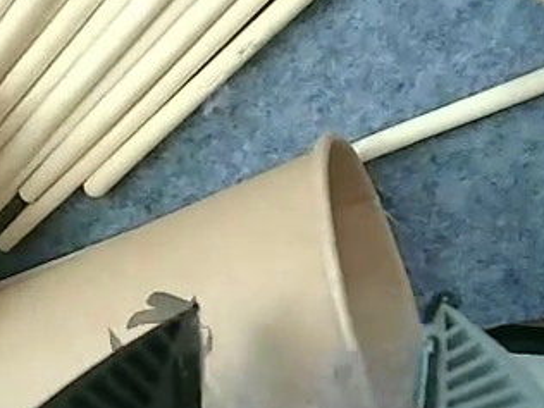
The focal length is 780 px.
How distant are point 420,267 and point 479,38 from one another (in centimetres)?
5.9

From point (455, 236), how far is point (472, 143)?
25 millimetres

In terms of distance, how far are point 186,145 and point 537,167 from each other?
83 millimetres

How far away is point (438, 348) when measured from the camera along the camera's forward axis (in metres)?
0.118

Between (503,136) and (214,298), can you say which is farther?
(503,136)

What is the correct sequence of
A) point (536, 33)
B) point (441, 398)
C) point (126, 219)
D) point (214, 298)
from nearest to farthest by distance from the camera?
1. point (441, 398)
2. point (214, 298)
3. point (536, 33)
4. point (126, 219)

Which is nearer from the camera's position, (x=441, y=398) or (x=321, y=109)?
(x=441, y=398)

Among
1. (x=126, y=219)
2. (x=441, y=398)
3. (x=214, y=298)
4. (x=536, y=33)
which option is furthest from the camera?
(x=126, y=219)

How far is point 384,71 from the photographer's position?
0.579 feet

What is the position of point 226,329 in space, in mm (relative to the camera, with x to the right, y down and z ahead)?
(-8, 23, 142)

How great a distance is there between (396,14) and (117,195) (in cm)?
7.9

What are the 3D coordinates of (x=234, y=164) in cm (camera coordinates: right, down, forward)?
(-0.9, -1.0, 18.7)

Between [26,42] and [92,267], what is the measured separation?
5.2cm

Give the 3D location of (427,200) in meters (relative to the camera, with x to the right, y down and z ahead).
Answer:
(0.038, -0.001, 0.190)

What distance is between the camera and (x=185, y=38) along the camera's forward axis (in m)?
0.169

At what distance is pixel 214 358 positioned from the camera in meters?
0.143

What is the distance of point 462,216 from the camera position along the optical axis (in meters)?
0.192

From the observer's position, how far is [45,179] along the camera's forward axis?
0.186 meters

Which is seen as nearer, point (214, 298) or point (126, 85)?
point (214, 298)

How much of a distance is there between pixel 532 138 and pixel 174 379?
109 mm

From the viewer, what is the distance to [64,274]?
177mm

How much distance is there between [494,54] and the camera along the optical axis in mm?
175

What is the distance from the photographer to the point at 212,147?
0.606ft
